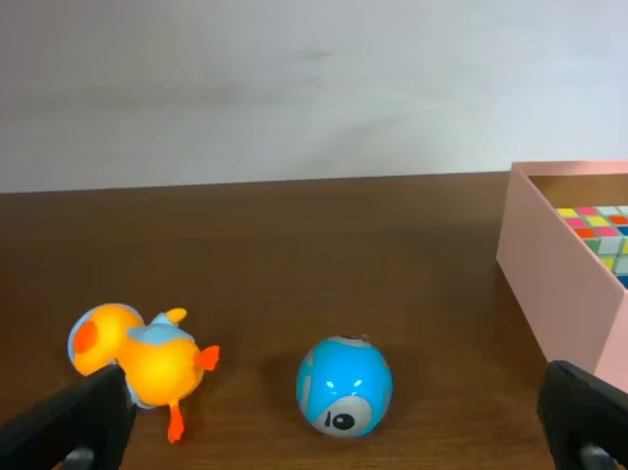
Please report the distance between the lens and the spot at (x=36, y=361). A rough figure will do. Tell me briefly.
The camera is separated from the spot at (x=36, y=361) by 0.35 metres.
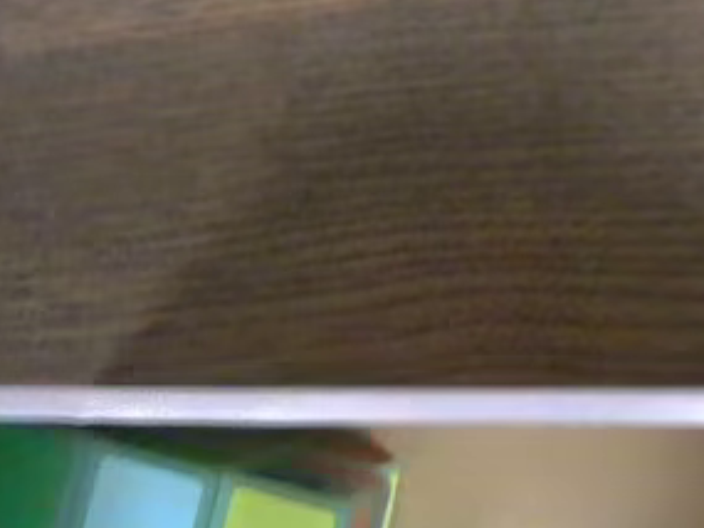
Please report the distance between the lens and the spot at (x=280, y=304). A rough figure will do. Tell me briefly.
The camera is separated from the spot at (x=280, y=304) by 0.17 metres.
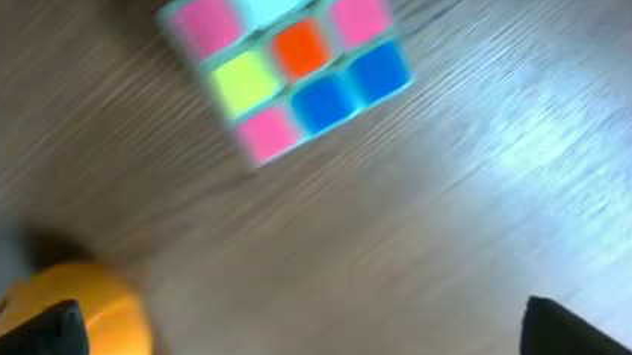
Please report the distance between the lens and the spot at (x=111, y=293). A rough figure will do. Tell me briefly.
The camera is separated from the spot at (x=111, y=293) by 0.20 metres.
